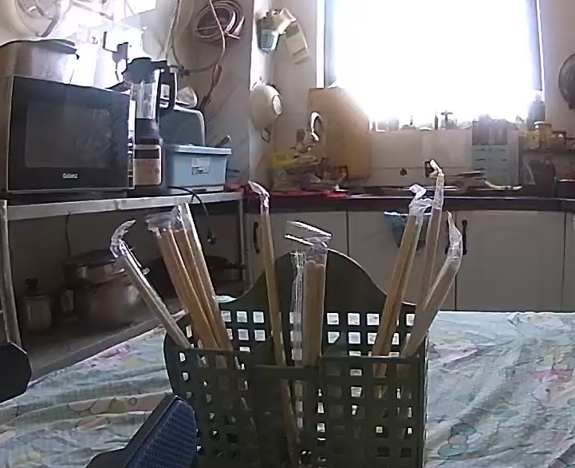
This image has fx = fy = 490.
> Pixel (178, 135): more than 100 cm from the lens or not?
yes
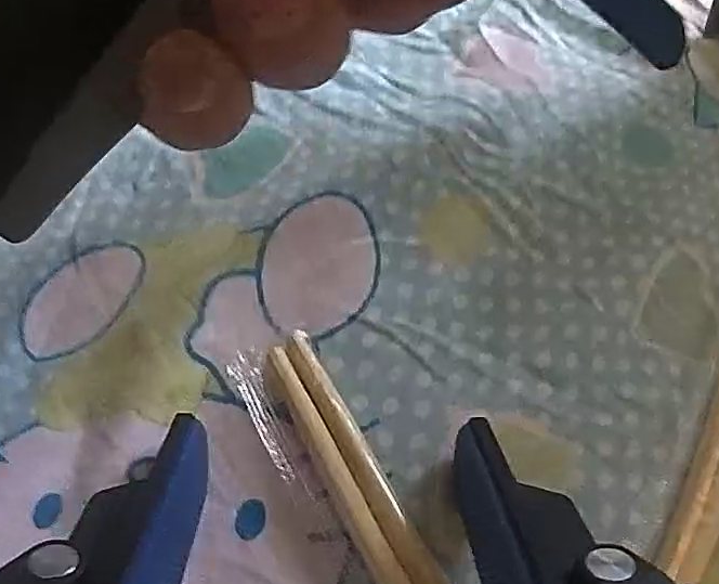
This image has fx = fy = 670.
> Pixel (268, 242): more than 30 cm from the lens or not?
no
